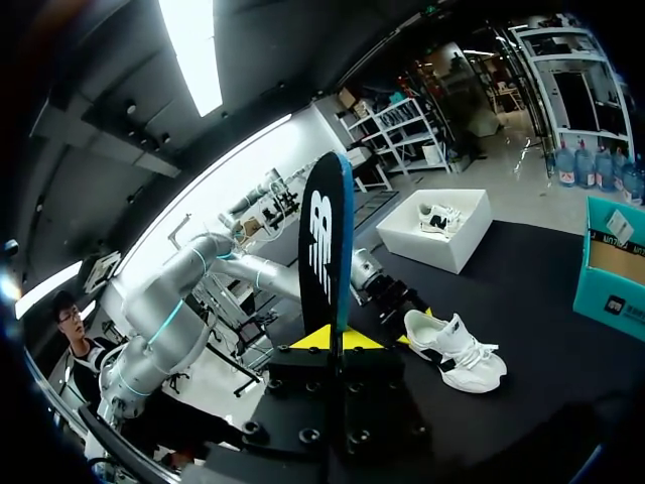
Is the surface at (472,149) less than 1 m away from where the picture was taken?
no

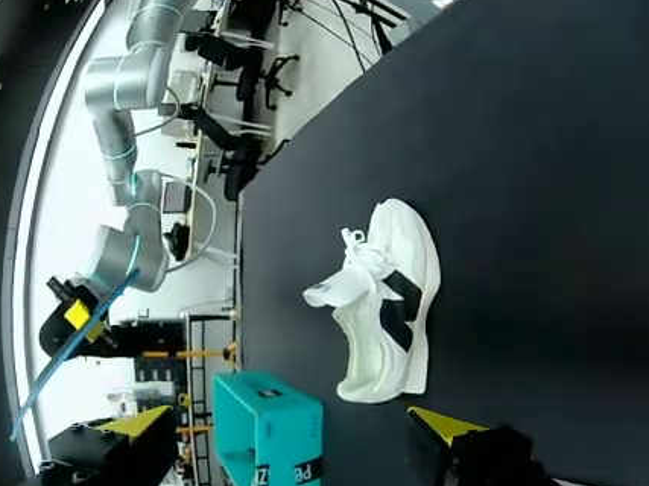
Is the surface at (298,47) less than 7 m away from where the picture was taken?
yes

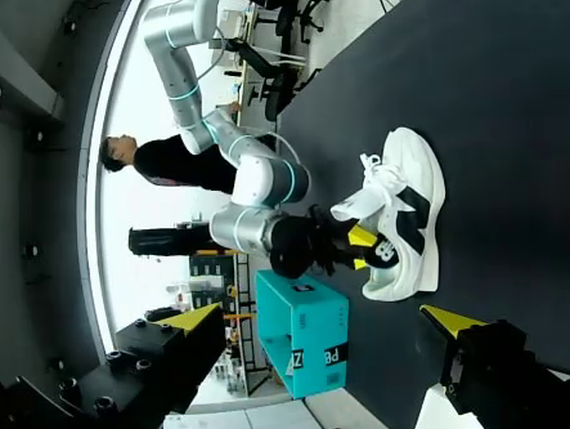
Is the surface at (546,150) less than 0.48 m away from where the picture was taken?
yes

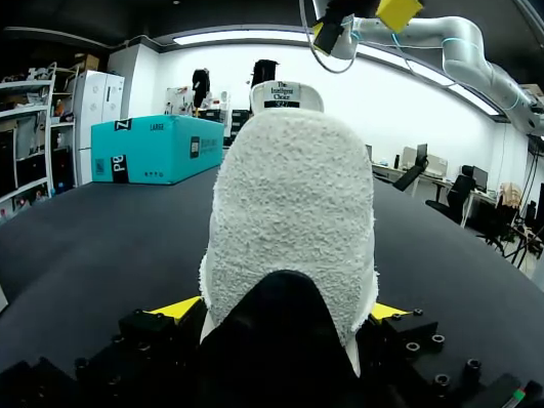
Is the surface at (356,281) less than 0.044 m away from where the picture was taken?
no

